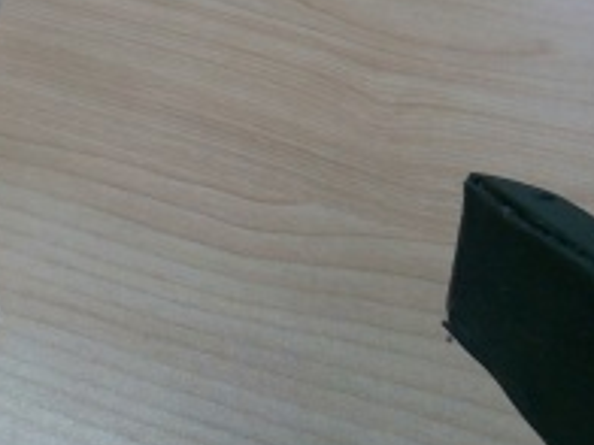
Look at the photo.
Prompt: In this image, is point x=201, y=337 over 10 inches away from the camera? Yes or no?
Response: no

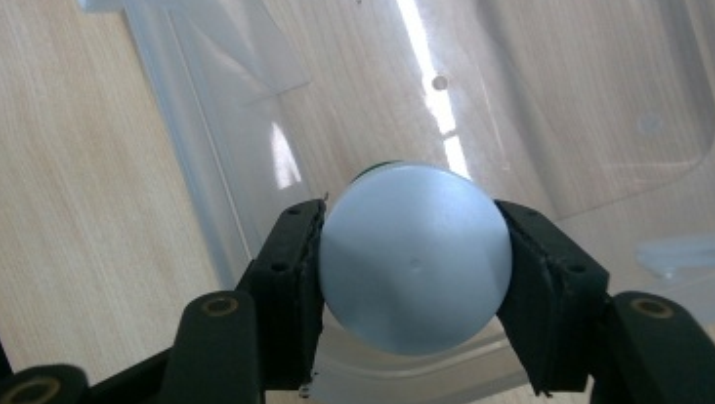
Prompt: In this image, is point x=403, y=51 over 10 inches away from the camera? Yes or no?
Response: no

